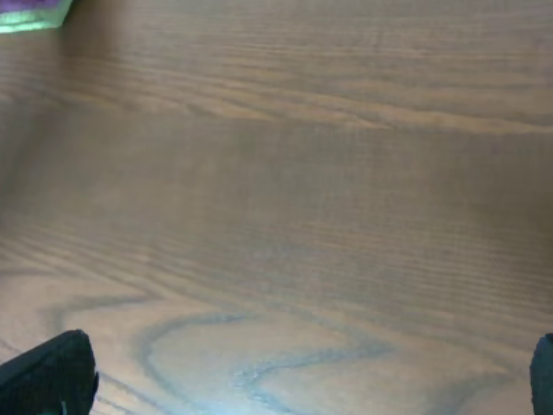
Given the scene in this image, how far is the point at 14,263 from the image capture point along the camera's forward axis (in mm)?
454

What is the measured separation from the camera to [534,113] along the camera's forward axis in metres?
0.35

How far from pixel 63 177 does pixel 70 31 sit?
0.21 metres

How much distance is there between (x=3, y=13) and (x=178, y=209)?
0.39 meters

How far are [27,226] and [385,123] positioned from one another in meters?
0.36

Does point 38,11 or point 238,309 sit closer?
point 238,309

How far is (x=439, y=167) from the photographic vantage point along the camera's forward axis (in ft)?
1.17

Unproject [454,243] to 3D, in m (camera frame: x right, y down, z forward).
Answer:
(0.134, 0.027, 0.330)

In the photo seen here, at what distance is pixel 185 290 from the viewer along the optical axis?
1.262 ft

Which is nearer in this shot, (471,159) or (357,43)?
(471,159)

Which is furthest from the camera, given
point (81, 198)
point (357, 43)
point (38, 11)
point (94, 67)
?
point (38, 11)

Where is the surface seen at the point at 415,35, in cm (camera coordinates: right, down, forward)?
(13.2, -16.2, 41.5)

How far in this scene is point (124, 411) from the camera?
360mm

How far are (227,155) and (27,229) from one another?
0.717 feet

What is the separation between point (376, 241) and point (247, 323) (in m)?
0.12

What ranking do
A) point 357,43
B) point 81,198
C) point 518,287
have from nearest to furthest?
point 518,287
point 357,43
point 81,198

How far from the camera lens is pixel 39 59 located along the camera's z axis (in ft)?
1.88

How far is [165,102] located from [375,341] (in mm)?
320

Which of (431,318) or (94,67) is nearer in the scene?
(431,318)

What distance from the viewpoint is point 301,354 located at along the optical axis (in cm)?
33.3

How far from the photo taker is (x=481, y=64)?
1.251 ft

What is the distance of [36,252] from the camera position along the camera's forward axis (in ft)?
1.48

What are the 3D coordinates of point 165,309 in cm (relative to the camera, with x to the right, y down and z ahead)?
(-9.2, 8.5, 38.4)
